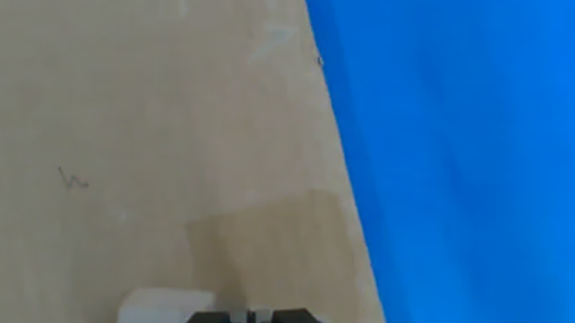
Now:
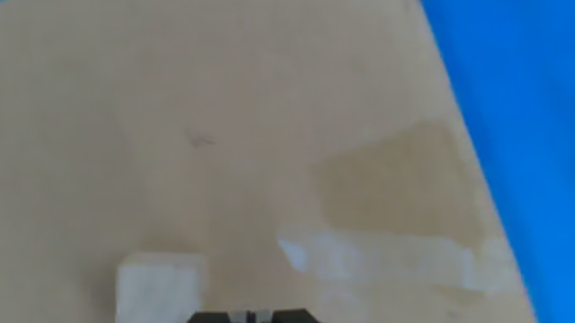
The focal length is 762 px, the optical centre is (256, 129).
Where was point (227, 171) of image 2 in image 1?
[96, 220]
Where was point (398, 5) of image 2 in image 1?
[296, 67]
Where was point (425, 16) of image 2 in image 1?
[324, 81]
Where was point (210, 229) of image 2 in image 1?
[71, 278]
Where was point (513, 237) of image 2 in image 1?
out of view
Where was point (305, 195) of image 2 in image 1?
[175, 255]
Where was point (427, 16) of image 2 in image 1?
[325, 81]
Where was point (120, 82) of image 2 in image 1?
out of view
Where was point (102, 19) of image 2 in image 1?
out of view
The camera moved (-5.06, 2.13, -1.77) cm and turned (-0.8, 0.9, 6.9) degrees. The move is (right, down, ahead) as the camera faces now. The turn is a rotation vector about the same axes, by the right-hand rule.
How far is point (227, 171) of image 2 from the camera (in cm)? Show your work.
Same point in image 1: (96, 220)
Lens distortion: small
With the camera's turn undone = (96, 220) rotated by (0.8, -0.9, -6.9) degrees = (95, 229)
Parallax in x = 95 - 227 = -132 px
Pixels from centre = 95 - 256 = -161 px
Depth = (focal length * move right - pixels from centre * move ahead) / parallax = (762 * (-5.06) - (-161) * (-1.77)) / (-132) = (-3855.72 - 284.97) / (-132) = -4140.69 / (-132) = 31.4 cm
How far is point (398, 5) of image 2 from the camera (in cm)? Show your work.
Same point in image 1: (296, 67)
Lens distortion: small
With the camera's turn undone = (296, 67) rotated by (0.8, -0.9, -6.9) degrees = (276, 53)
Parallax in x = 276 - 398 = -122 px
Pixels from centre = 276 - 256 = 20 px
Depth = (focal length * move right - pixels from centre * move ahead) / parallax = (762 * (-5.06) - 20 * (-1.77)) / (-122) = (-3855.72 - (-35.4)) / (-122) = -3820.32 / (-122) = 31.3 cm
